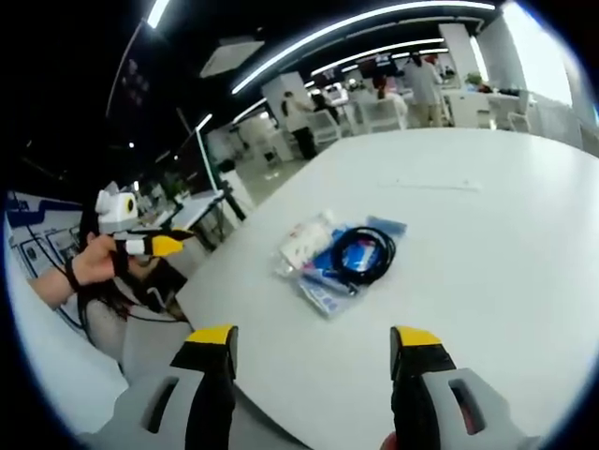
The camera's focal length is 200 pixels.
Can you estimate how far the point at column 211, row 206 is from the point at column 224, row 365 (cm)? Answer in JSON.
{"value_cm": 61.2}
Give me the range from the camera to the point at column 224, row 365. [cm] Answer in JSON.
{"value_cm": 6.7}
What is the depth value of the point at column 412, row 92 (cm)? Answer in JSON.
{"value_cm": 191.2}
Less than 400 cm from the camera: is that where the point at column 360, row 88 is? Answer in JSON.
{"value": true}
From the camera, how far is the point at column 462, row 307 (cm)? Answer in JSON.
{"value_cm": 19.8}
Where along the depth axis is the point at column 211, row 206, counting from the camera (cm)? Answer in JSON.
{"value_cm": 59.0}
